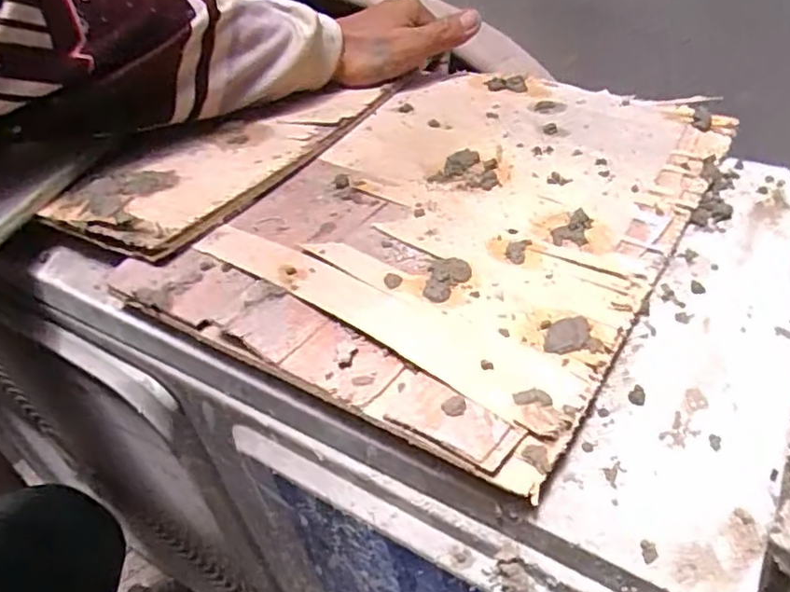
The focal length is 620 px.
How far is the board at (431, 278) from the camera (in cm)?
34.7
